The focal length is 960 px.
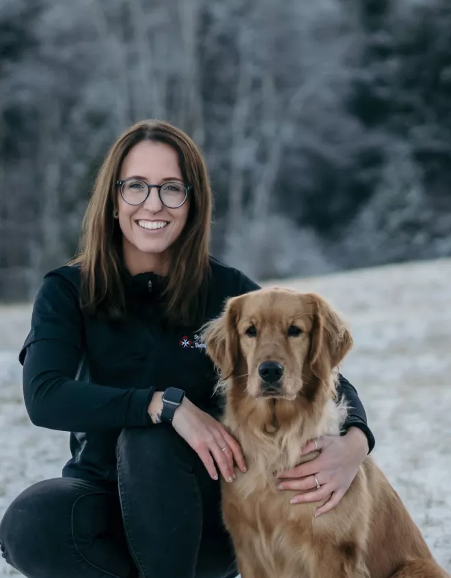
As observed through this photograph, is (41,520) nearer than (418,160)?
Yes

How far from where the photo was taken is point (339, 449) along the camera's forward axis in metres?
3.05

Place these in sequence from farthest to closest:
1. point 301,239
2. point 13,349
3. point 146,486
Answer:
point 301,239 → point 13,349 → point 146,486

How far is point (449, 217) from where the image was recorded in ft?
108

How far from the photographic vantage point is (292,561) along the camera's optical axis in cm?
299

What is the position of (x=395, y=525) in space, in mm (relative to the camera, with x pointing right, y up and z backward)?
(560, -776, -3167)

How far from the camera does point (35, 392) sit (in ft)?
9.79

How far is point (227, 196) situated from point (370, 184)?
5427mm

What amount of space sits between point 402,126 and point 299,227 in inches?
211

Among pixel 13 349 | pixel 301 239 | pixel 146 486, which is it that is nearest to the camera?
pixel 146 486

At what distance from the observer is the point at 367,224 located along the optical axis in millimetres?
33511

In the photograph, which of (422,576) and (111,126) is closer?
(422,576)

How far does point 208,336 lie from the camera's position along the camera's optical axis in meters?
3.17

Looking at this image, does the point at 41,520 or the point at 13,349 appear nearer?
the point at 41,520

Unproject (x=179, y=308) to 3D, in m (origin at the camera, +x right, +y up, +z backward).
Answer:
(-0.15, -0.06, -3.23)

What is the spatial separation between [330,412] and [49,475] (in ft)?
13.2

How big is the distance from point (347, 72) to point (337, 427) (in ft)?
104

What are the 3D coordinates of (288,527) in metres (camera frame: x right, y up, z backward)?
(0.19, -0.72, -2.95)

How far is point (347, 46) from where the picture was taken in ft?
113

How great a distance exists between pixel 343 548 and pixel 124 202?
1.30 metres

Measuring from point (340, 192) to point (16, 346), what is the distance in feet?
74.9

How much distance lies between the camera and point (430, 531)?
16.5ft

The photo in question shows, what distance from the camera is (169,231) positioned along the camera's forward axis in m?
3.22
